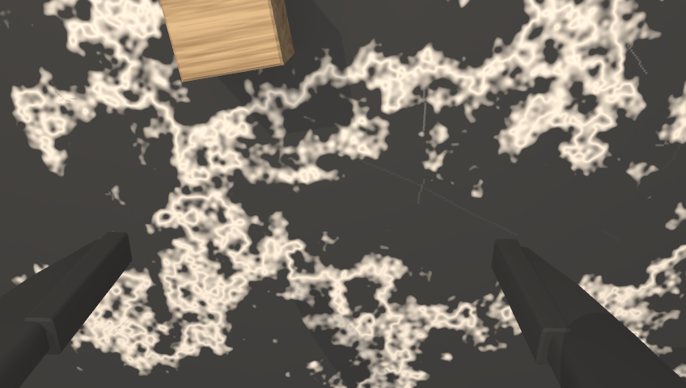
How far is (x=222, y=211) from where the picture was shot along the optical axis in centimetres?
19.4

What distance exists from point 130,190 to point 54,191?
29 millimetres

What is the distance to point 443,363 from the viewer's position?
0.715ft

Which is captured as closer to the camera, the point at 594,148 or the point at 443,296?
the point at 594,148

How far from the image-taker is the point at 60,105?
0.591 feet

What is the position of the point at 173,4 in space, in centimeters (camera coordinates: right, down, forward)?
(-4.6, -5.1, 13.9)

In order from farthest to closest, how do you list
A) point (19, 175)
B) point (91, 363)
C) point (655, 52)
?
point (91, 363) → point (19, 175) → point (655, 52)

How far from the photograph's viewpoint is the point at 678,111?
17.7cm

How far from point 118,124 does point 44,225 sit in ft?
0.173

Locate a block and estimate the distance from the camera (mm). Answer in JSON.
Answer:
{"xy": [226, 35], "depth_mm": 142}

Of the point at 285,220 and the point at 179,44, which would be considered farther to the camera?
the point at 285,220

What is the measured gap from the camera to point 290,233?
19.7cm

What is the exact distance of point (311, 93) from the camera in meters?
0.177

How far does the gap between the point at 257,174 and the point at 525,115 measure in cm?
9.6

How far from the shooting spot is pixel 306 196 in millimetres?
191

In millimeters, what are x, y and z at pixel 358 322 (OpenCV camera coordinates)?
(6, 52, 211)

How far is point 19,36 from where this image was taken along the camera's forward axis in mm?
172

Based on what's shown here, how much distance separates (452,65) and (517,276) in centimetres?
8.5
